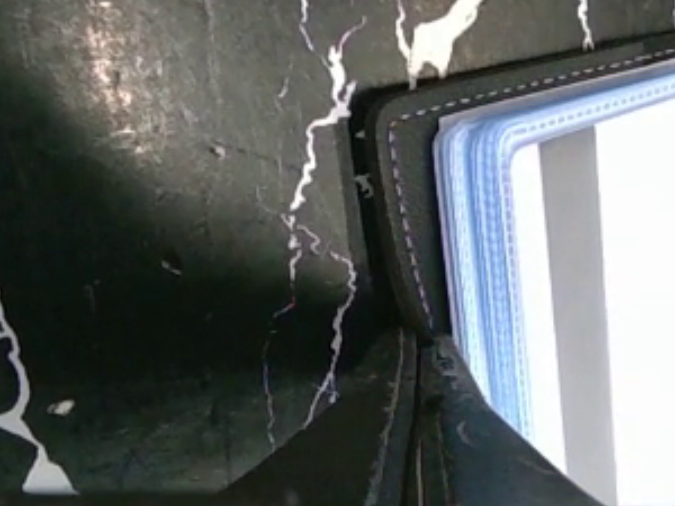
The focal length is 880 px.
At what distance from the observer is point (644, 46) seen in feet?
0.513

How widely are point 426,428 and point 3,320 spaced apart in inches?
2.39

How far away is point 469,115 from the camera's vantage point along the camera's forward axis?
0.460ft

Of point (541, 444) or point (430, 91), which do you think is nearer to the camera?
point (430, 91)

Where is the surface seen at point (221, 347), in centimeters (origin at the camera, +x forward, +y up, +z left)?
(13.9, -1.5, 1.8)

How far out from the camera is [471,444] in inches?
3.69

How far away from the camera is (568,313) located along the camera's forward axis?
15.5 centimetres

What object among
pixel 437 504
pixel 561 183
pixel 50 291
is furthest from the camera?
pixel 561 183

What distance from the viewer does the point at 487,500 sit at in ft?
0.258

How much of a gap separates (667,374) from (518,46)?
7.3 cm

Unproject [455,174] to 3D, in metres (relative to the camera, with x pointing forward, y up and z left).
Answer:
(0.140, 0.013, -0.019)

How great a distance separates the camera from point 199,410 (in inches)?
5.50

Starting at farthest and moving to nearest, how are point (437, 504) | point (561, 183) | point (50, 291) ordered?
1. point (561, 183)
2. point (50, 291)
3. point (437, 504)

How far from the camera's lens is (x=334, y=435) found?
0.099 metres

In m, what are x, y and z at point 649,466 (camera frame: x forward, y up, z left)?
(0.175, -0.044, -0.064)

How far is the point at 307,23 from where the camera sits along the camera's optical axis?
0.130 metres

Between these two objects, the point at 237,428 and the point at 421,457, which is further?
the point at 237,428

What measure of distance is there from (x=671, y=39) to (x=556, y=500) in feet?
0.361

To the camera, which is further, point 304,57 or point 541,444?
point 541,444

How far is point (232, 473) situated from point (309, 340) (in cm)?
2.5

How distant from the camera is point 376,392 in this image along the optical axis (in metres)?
0.113
